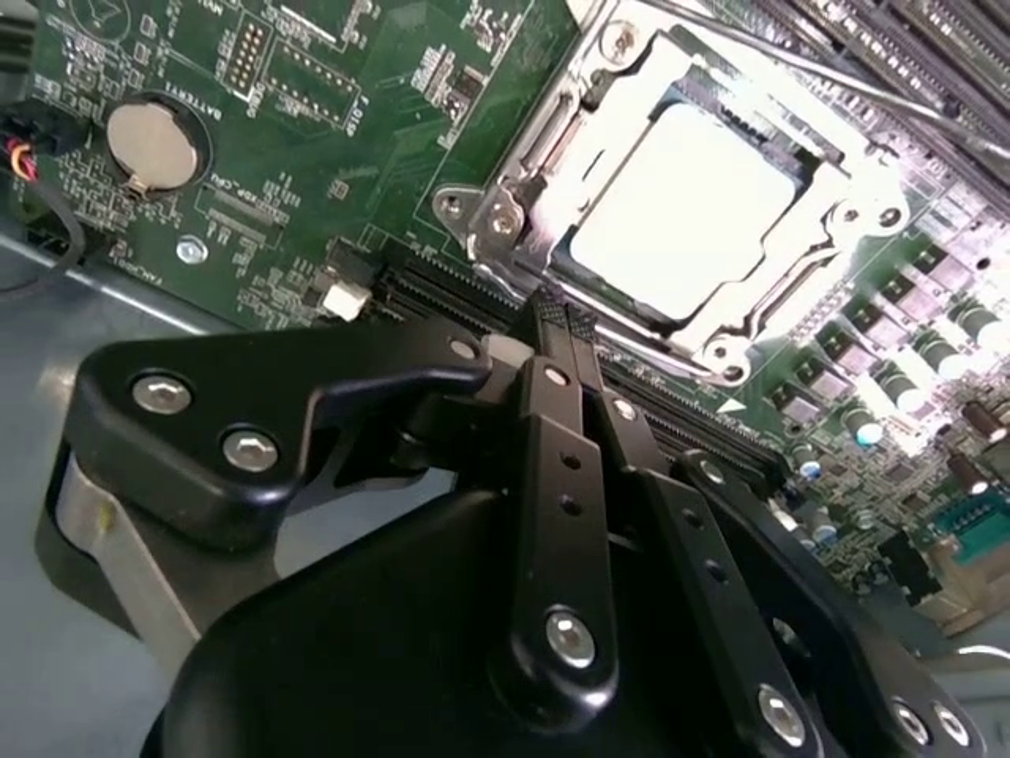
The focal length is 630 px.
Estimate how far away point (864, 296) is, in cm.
16.8
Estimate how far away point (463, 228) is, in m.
0.157
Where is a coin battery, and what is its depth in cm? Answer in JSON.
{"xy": [152, 142], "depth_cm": 14.2}
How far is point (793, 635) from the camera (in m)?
0.093
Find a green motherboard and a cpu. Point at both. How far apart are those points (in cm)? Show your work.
Green motherboard: at (317, 95), depth ≈ 14.1 cm
Cpu: at (682, 213), depth ≈ 14.7 cm
Offset in the image plane ≈ 8.8 cm
Depth offset = 14.7 − 14.1 = 0.6 cm
Total distance = √(offset in the image plane² + depth offset²) = √(8.8² + 0.6²) = 8.8 cm
